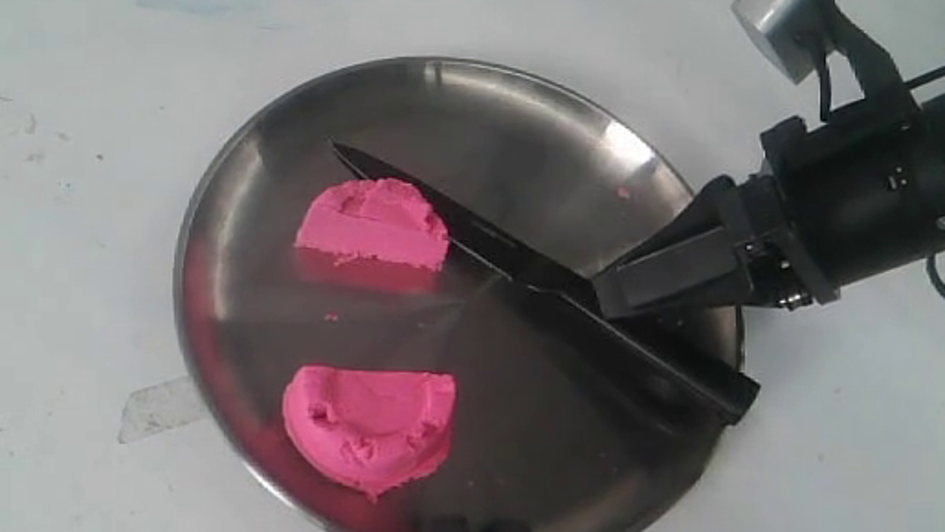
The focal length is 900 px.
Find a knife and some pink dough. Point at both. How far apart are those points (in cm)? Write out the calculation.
Knife: at (641, 349), depth ≈ 40.9 cm
Pink dough: at (371, 430), depth ≈ 35.5 cm
Gap across the image ≈ 12.1 cm
Depth gap = 40.9 − 35.5 = 5.4 cm
Distance = √(gap across the image² + depth gap²) = √(12.1² + 5.4²) = 13.3 cm
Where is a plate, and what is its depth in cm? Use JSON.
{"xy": [555, 450], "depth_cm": 39.8}
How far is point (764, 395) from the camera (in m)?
0.44
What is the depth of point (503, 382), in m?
0.41
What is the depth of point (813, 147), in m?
0.32
